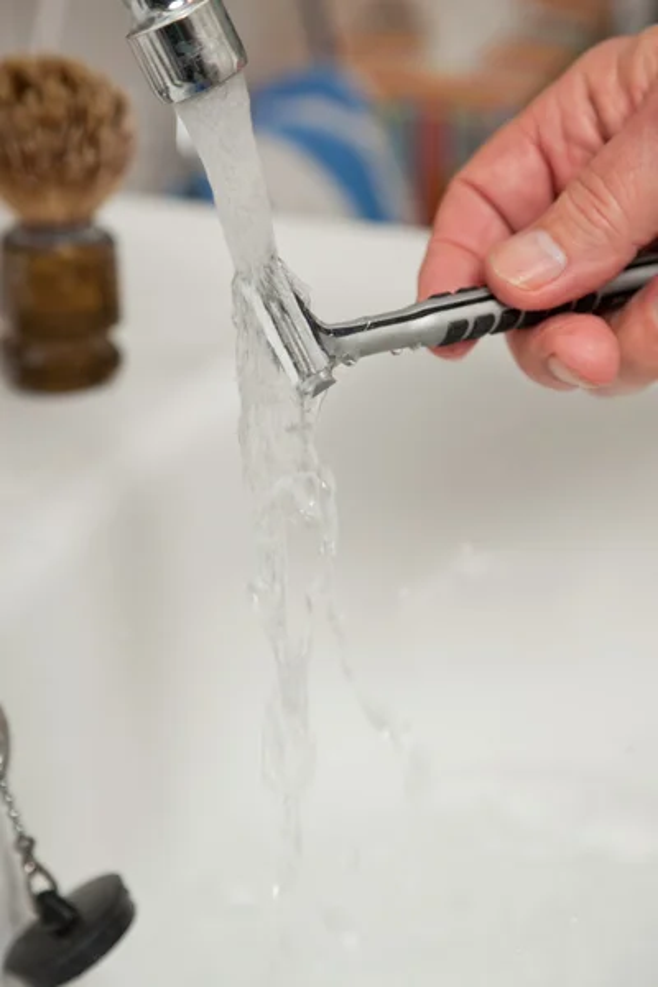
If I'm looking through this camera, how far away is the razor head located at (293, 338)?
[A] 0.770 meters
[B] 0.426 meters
B

